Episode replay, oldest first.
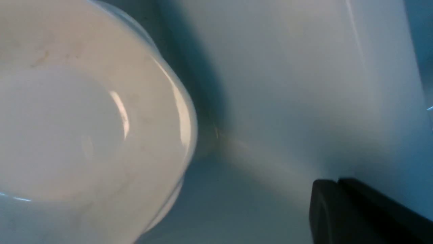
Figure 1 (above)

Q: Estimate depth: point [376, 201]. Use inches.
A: The depth is 3.9 in.
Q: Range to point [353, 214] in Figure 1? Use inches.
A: It's roughly 3.6 in from the lens.
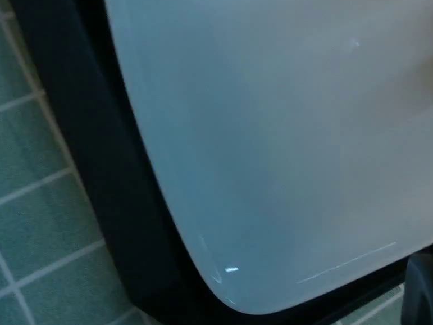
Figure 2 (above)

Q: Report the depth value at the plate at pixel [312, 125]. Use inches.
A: 11.3 in or so.
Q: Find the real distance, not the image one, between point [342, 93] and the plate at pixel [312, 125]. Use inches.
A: It's about 1.1 in.
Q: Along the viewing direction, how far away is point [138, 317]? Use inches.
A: Close to 10.3 in.
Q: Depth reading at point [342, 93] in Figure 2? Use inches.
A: I'd say 11.5 in.
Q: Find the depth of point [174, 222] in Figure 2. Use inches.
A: The depth is 10.2 in.
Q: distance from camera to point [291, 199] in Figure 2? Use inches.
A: I'd estimate 11.0 in.
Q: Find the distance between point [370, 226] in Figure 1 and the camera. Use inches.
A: Roughly 3.5 in from the viewpoint.
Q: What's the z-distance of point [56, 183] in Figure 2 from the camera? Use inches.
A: Estimated at 10.0 in.
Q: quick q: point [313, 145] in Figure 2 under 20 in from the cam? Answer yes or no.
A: yes
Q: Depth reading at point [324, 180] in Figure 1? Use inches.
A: Point [324, 180] in Figure 1 sits about 4.4 in away.
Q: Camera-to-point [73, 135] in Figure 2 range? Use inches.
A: 9.5 in from the camera.
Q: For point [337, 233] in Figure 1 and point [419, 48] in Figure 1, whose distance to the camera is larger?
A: point [419, 48] in Figure 1
